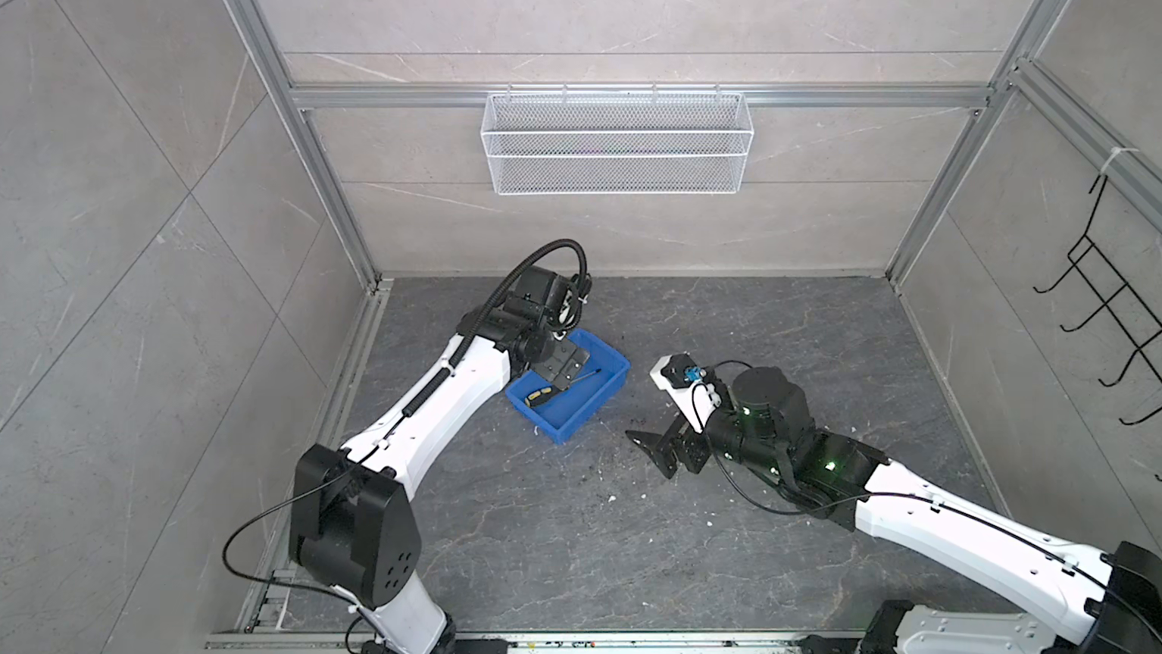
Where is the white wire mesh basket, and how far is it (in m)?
(529, 152), 0.959 m
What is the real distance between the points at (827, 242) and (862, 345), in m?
0.245
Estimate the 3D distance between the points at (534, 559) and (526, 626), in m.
0.092
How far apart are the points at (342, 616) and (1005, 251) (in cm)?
120.9
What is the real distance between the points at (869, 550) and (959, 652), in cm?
30.1
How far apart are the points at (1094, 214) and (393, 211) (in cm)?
117.9
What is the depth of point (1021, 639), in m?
0.508
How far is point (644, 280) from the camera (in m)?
1.227
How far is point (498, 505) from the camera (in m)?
0.903
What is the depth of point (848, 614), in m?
0.802
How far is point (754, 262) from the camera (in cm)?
124.8
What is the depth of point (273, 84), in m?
0.897
